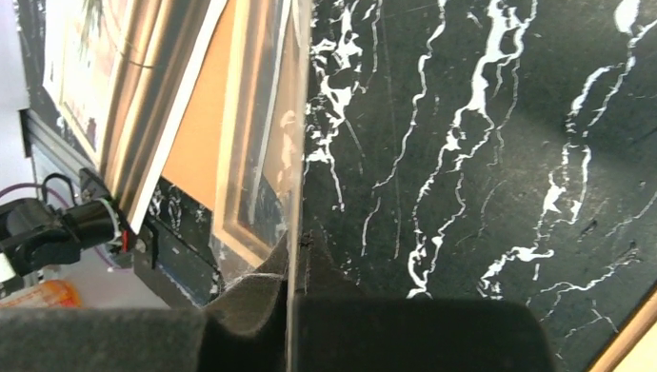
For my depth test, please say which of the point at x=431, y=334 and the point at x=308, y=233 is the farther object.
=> the point at x=308, y=233
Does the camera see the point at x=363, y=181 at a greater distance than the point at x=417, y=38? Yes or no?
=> yes
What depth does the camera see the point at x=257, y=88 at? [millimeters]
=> 343 mm
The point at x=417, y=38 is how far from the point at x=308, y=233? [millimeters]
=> 183 mm
